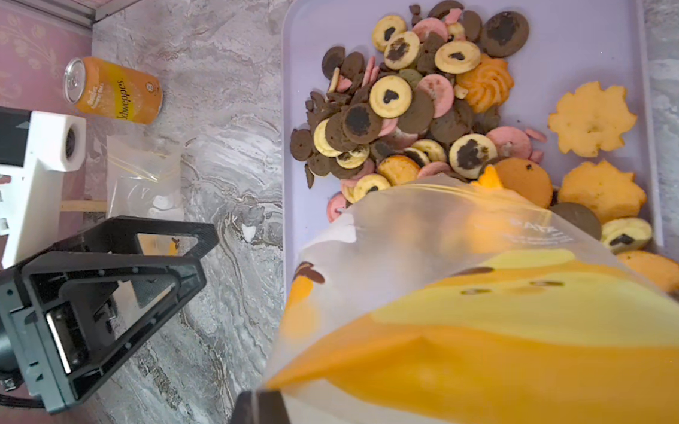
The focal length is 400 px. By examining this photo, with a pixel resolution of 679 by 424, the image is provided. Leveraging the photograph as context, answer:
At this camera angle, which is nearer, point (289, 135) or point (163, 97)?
point (289, 135)

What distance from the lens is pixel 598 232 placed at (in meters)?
0.28

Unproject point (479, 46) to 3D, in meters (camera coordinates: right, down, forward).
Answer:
(0.102, -0.118, 0.330)

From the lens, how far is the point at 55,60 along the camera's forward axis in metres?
0.61

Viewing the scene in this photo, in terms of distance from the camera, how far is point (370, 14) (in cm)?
37.2

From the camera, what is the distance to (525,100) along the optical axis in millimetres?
320

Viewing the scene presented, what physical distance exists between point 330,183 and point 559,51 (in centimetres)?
19.4

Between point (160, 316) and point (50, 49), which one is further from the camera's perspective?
point (50, 49)

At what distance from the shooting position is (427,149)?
33.4 centimetres

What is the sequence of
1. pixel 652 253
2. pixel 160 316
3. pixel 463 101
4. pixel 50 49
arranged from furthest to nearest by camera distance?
pixel 50 49 > pixel 463 101 > pixel 652 253 > pixel 160 316

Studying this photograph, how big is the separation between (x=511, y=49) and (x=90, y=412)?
0.72 m

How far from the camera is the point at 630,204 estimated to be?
0.28 metres

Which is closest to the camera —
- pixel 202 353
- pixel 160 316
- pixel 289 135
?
pixel 160 316

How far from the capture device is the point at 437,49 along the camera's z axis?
1.079 ft

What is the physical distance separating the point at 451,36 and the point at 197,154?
311mm

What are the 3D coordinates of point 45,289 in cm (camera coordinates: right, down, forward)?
(-14.1, 3.5, 17.1)

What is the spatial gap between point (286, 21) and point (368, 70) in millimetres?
127

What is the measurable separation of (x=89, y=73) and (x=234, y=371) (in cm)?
36.5

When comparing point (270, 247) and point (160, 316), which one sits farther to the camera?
point (270, 247)

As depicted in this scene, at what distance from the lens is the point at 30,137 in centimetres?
19.4

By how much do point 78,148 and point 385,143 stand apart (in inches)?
9.12

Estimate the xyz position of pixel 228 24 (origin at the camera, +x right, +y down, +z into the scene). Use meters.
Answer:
(-0.135, -0.214, 0.461)

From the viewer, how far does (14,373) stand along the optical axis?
201mm
